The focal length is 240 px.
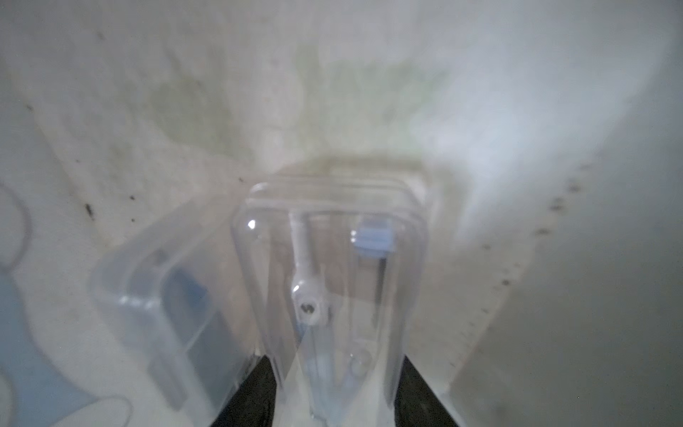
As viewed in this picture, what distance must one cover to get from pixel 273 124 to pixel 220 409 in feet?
0.293

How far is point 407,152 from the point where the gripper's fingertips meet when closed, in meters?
0.077

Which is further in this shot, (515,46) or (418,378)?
(418,378)

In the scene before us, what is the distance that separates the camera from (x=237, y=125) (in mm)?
73

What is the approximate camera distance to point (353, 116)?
0.210 feet

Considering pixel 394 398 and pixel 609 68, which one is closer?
pixel 609 68

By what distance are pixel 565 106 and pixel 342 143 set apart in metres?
0.052

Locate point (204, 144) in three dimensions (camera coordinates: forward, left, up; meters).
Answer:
(0.077, 0.042, 0.023)

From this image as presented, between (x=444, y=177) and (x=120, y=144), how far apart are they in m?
0.107

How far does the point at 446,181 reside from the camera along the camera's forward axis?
0.218 ft

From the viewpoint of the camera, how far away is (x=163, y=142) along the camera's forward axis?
80mm

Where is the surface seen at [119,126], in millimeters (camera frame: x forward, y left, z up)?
(80, 72, 30)

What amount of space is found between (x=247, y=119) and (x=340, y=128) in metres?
0.028

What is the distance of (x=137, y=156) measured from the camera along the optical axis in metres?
0.084

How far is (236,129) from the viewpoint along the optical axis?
0.073 metres

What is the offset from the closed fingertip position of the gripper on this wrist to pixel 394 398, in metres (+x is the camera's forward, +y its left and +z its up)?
(-0.007, -0.022, -0.010)

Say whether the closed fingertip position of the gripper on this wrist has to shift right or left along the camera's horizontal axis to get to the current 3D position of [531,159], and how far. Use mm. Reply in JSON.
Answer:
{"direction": "right", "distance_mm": 49}

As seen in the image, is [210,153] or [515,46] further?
[210,153]

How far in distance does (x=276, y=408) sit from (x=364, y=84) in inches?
4.05

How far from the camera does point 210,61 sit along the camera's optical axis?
2.63 inches

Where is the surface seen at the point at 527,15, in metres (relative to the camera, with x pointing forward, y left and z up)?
(0.050, -0.040, 0.040)

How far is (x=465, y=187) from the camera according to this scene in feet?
0.218

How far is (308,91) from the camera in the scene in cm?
6.4

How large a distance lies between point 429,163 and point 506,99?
2.1cm
